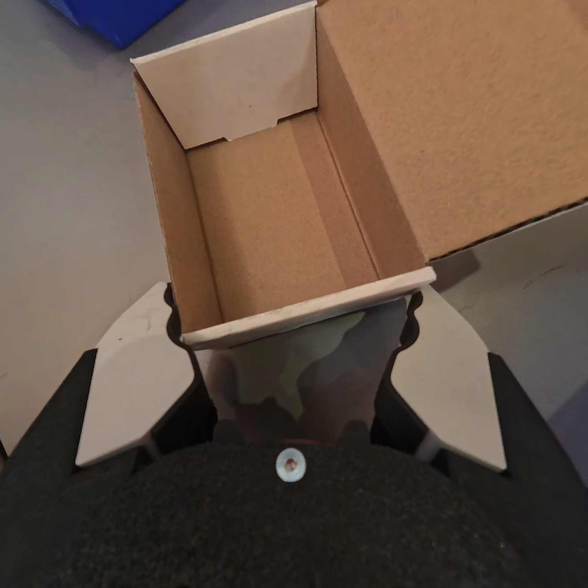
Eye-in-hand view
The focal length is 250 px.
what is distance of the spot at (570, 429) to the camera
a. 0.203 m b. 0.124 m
b

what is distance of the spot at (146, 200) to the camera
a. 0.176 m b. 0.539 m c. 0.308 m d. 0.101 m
a

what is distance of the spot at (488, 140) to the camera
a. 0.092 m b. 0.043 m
a

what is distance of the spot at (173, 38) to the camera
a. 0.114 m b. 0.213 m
b

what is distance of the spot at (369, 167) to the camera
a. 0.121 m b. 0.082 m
a

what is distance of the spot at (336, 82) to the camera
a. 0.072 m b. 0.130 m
b

